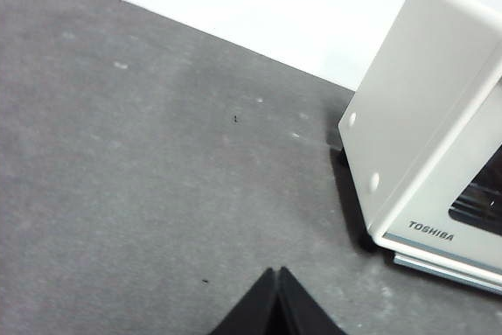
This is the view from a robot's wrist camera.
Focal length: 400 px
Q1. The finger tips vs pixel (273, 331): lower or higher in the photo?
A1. higher

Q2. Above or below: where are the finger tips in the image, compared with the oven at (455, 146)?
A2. below

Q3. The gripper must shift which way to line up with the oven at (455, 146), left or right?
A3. right

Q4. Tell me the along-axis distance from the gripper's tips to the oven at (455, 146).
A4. 6.5 inches

